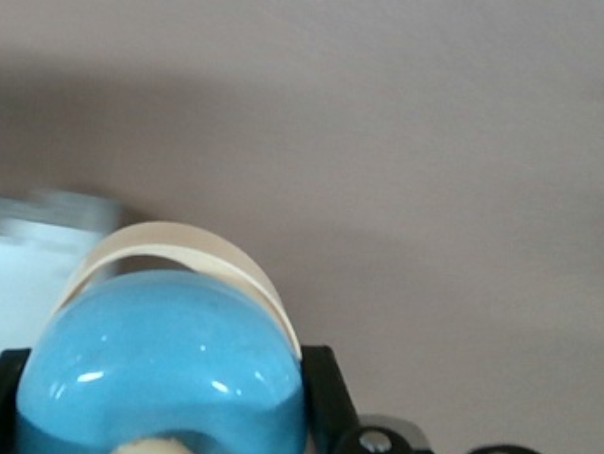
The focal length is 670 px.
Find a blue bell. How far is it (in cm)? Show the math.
Position in the image: (163, 397)
Edge pixels: (19, 382), (302, 382)
Size in the image = 302 − 19 = 283 px
Physical size ≈ 5.3 cm
Distance = focal length × physical size / size in the image = 670 × 5.3 / 283 = 12.5 cm
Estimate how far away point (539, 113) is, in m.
0.211
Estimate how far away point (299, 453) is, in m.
0.127
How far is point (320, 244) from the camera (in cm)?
21.8
